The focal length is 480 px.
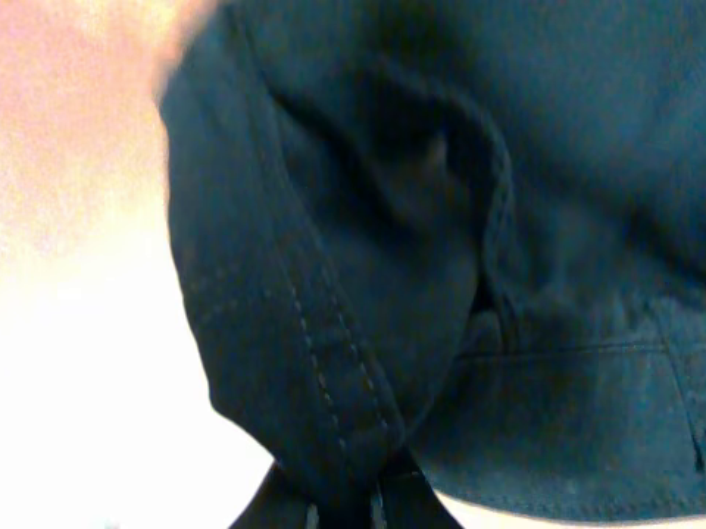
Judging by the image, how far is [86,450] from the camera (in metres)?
0.275

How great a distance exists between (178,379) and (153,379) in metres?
0.014

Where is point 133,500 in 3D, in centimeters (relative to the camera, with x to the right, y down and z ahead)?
(-13.1, 14.1, 28.0)

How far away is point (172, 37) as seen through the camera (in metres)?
0.288

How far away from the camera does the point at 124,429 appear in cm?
28.0

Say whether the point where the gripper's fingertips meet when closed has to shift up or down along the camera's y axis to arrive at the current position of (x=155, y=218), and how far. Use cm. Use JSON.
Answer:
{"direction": "up", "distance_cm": 6.2}

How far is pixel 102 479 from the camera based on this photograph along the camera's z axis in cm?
27.7

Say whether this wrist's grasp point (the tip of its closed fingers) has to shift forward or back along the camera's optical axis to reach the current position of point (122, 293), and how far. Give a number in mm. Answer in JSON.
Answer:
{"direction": "forward", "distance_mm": 185}

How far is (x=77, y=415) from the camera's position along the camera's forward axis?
10.80 inches

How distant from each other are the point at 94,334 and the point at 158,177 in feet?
0.330

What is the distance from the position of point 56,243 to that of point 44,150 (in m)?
0.054

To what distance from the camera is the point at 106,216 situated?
27.9 cm

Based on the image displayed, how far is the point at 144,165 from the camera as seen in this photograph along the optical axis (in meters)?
0.284

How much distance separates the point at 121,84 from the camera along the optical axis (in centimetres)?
28.1

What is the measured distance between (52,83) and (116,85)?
36 millimetres

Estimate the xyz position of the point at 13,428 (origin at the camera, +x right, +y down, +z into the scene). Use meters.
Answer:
(-0.195, 0.094, 0.268)

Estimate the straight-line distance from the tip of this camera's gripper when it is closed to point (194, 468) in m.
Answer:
0.232

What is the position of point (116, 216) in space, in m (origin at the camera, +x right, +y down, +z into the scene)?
(-0.141, -0.029, 0.280)

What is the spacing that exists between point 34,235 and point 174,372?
0.113m

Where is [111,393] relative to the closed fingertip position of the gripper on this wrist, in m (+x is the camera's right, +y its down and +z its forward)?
(-0.141, 0.042, 0.183)

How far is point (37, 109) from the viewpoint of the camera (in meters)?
0.272

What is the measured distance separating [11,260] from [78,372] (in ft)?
0.246
